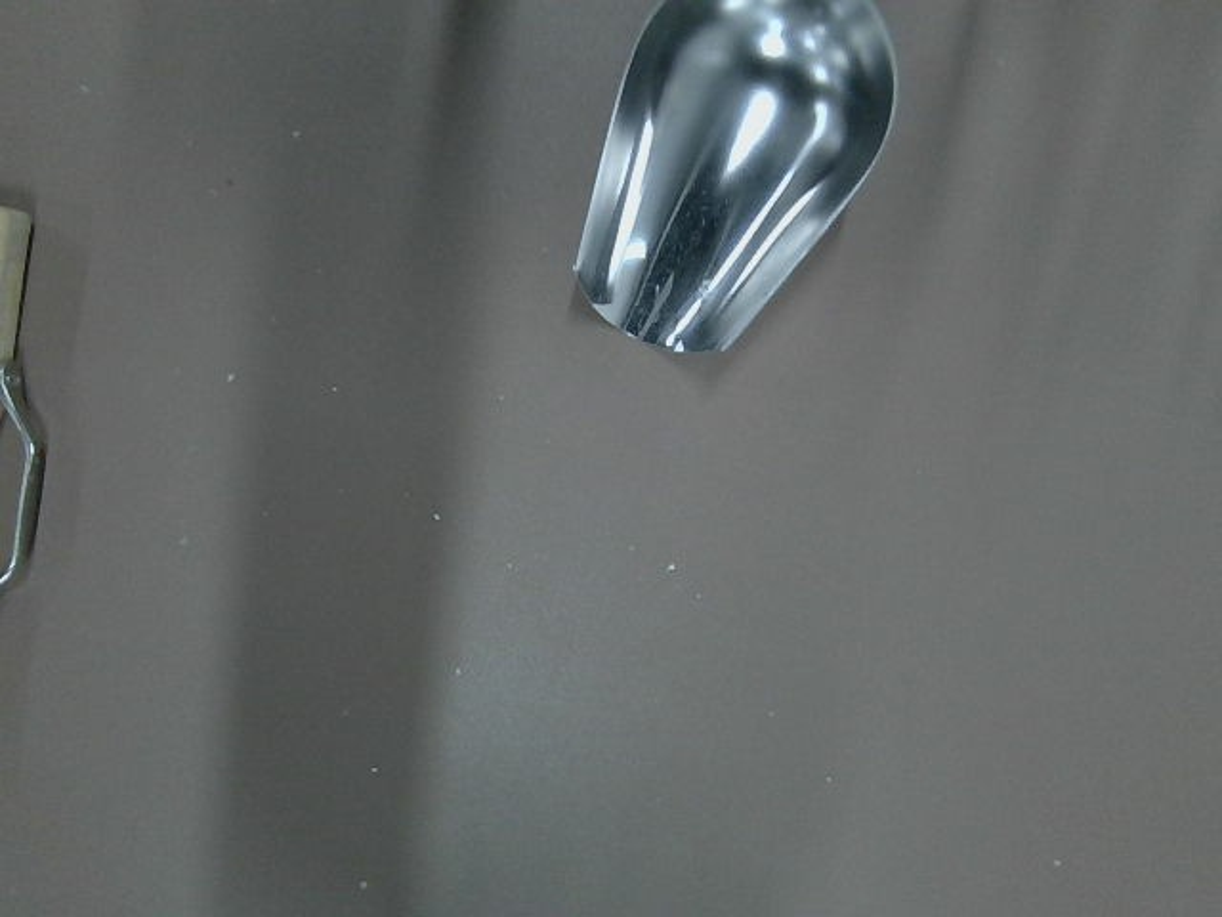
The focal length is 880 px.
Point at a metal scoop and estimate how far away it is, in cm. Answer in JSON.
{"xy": [757, 104], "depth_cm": 32.6}
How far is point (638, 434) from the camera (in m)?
0.370
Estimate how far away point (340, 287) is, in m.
0.362
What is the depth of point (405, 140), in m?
0.354
